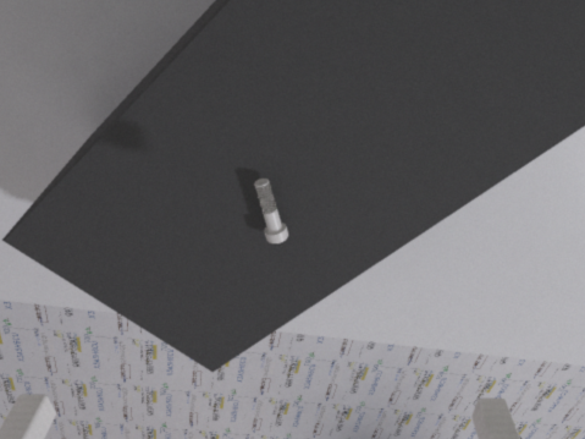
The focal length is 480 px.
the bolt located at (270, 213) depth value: 160 mm
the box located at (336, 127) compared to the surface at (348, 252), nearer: the box located at (336, 127)
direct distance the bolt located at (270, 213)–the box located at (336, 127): 35 mm
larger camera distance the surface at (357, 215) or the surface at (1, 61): the surface at (1, 61)
